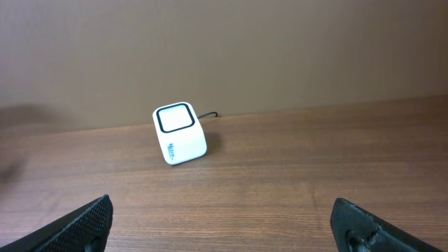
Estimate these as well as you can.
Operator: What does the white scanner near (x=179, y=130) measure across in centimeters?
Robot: 8.8
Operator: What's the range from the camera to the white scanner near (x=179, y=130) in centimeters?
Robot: 45.7
